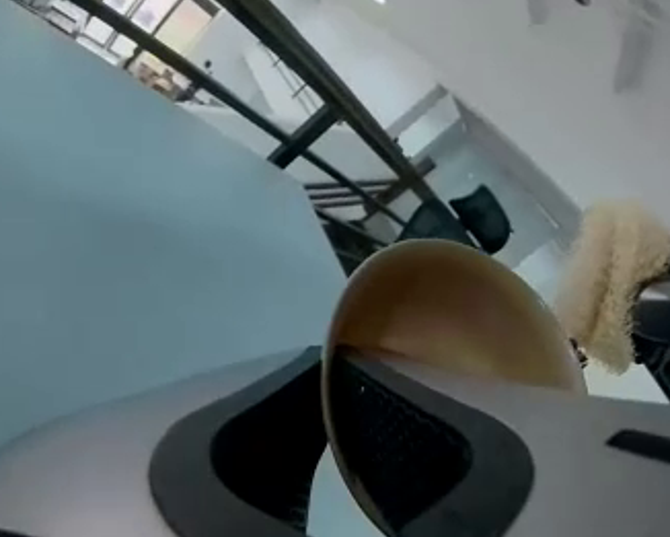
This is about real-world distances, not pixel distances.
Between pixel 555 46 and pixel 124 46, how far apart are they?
751.3 centimetres

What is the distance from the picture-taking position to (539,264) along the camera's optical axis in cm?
484.1

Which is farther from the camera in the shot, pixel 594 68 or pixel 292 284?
pixel 594 68

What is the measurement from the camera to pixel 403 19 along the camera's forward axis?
4.056 m

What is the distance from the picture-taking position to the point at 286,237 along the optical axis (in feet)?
1.972

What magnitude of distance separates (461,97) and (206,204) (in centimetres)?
433.5

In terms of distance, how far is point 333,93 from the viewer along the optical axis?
2.504 ft

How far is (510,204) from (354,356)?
5.545m

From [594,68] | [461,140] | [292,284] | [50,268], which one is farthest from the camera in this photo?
[461,140]

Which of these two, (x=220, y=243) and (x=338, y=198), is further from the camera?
(x=338, y=198)

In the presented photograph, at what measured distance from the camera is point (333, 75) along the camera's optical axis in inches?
28.53

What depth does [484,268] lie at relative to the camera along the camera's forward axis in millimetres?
143

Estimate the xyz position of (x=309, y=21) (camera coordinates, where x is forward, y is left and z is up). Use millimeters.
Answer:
(5227, 534, 5163)

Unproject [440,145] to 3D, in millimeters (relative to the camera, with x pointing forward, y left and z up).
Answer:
(5086, -1920, 2137)

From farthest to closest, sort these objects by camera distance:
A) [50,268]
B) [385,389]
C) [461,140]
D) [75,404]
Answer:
[461,140] → [50,268] → [75,404] → [385,389]

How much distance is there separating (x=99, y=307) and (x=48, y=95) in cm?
28.7

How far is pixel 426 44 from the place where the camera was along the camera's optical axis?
12.748ft

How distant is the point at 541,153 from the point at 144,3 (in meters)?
7.700

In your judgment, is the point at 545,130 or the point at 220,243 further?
the point at 545,130

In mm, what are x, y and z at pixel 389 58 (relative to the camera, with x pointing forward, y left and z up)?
(4320, -939, 3408)

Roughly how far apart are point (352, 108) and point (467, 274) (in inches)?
33.00

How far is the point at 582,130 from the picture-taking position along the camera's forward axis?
111.57 inches

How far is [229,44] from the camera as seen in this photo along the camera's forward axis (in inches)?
207.21
